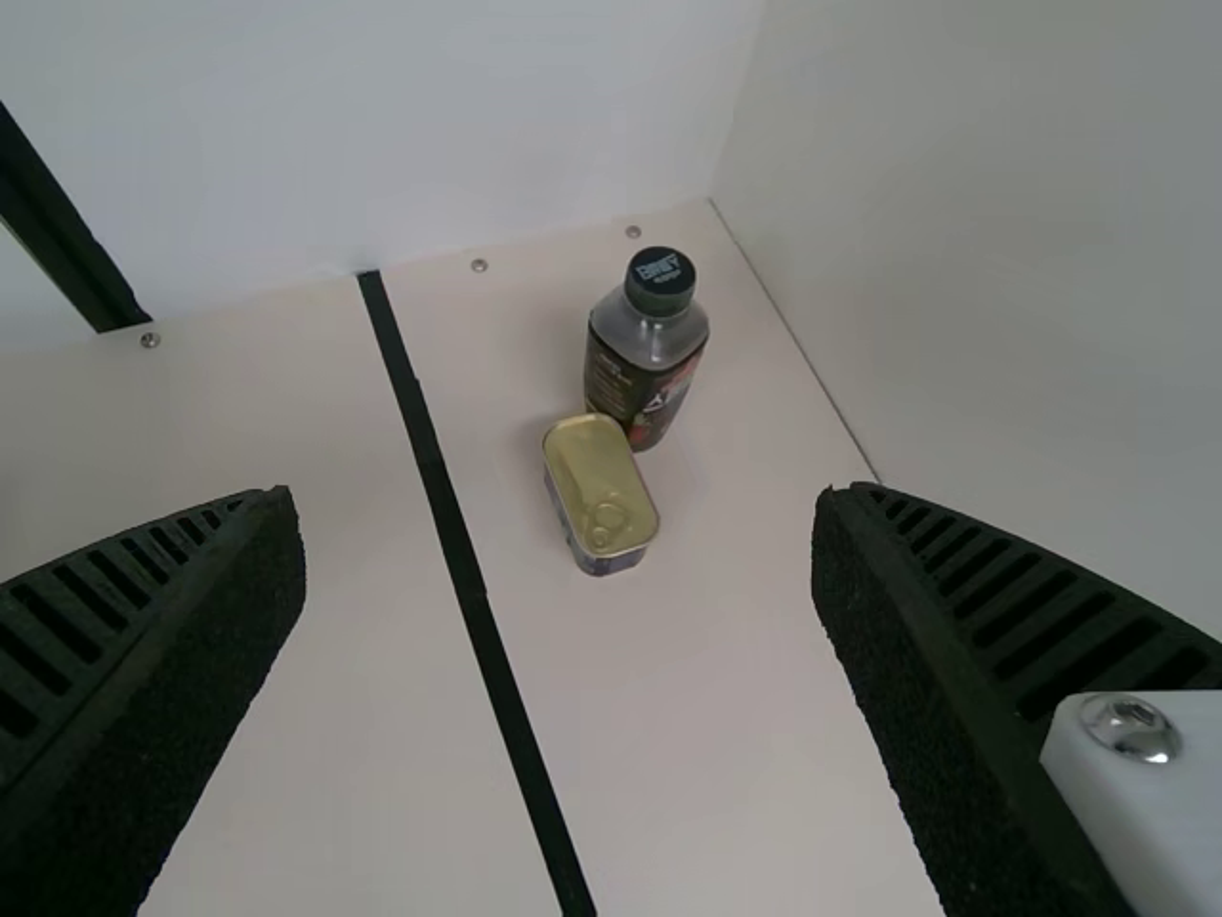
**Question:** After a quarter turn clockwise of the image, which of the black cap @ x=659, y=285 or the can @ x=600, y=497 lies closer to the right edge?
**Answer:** the black cap

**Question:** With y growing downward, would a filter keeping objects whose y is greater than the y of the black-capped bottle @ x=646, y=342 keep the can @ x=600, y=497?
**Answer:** yes

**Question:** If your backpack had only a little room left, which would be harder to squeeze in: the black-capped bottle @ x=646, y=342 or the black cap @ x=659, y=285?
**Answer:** the black-capped bottle

